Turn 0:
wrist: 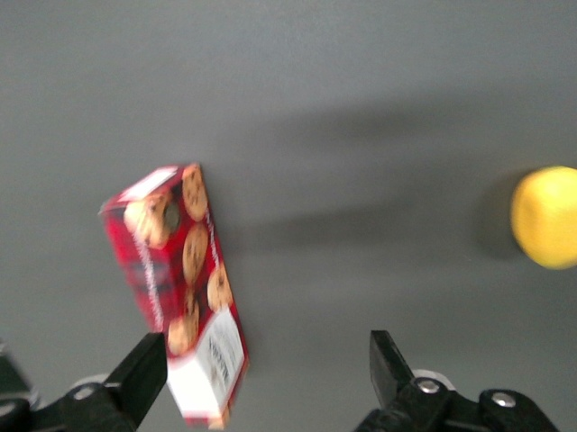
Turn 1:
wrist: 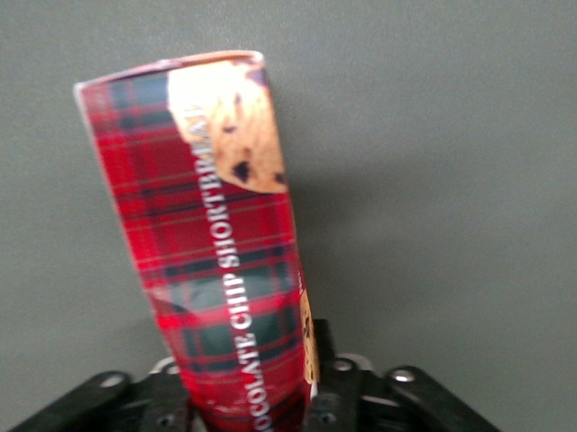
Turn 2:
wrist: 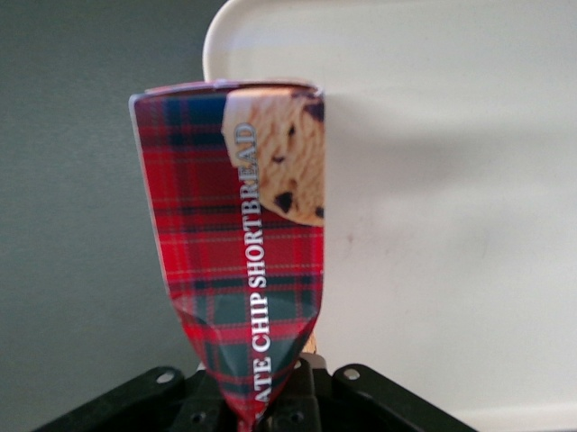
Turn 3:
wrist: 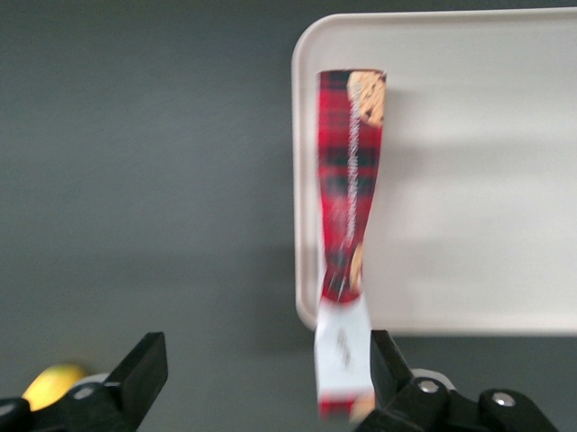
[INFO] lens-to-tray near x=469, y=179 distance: 29 cm.
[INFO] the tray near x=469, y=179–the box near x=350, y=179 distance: 13 cm.
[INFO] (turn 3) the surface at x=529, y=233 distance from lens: 30 cm.
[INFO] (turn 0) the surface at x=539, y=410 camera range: 9 cm.
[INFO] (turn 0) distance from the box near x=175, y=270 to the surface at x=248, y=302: 13 cm.
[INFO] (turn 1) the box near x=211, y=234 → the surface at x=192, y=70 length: 4 cm.
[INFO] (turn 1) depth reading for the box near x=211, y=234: 8 cm.
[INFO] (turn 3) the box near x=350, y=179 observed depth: 22 cm.
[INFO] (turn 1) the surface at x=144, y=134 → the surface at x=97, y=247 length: 11 cm.
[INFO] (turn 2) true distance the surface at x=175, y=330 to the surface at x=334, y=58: 21 cm.
